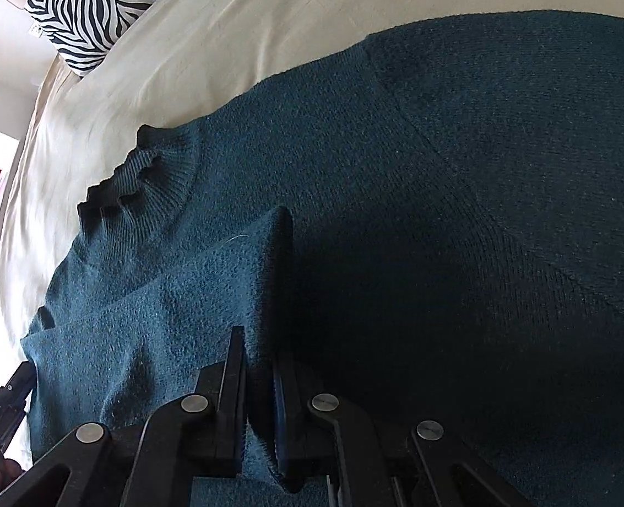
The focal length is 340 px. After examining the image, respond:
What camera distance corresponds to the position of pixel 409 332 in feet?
0.42

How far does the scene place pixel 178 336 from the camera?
0.555ft

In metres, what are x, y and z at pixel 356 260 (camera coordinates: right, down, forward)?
(0.019, 0.003, 0.146)

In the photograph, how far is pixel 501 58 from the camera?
0.410 ft

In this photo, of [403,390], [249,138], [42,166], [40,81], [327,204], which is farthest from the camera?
[40,81]

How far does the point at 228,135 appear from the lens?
8.28 inches

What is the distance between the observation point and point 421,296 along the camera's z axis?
12.9 centimetres

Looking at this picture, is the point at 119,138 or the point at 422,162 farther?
the point at 119,138

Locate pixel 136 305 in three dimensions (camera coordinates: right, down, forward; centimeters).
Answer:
(-11.1, 3.4, 19.7)

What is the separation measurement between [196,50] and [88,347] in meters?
0.30

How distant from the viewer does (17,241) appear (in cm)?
47.1

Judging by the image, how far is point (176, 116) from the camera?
0.853ft

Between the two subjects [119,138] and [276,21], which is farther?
[119,138]

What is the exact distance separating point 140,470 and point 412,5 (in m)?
0.25

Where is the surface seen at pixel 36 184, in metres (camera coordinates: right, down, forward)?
(-0.530, -0.138, 0.498)

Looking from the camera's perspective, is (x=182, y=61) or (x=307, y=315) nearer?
(x=307, y=315)

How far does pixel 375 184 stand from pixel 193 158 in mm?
139

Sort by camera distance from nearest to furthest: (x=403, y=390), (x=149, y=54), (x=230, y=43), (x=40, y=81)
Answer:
(x=403, y=390) → (x=230, y=43) → (x=149, y=54) → (x=40, y=81)

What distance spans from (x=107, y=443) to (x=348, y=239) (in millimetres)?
120

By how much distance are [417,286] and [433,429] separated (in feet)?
0.22

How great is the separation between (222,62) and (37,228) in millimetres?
412

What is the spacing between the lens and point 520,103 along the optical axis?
4.54 inches

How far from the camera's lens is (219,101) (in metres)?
0.23
